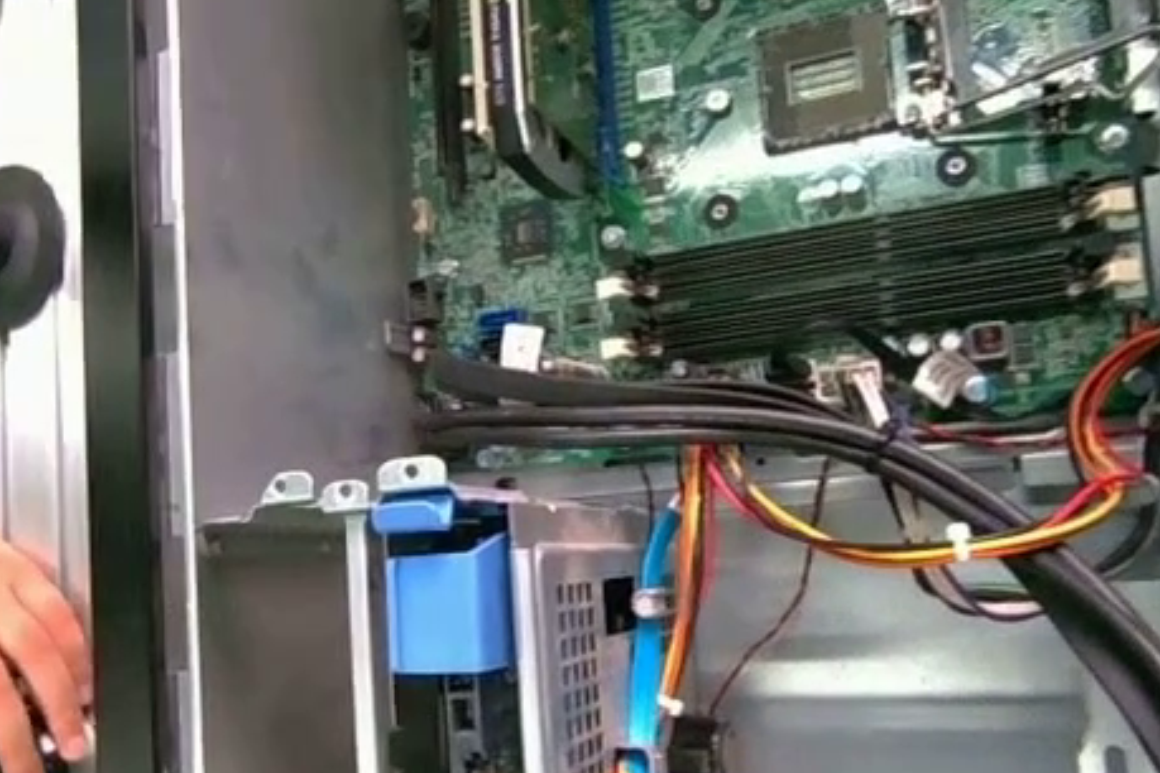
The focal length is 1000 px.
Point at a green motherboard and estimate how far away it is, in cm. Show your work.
Position in the image: (744, 127)
Endpoints: (413, 146), (1146, 146)
Span in the image = 1146 - 413 = 733 px
True span ≈ 25.1 cm
Depth = focal length · true span / span in the image = 1000 · 25.1 / 733 = 34.2 cm
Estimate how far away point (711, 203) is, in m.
0.342
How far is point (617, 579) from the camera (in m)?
0.283
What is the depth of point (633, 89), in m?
0.356
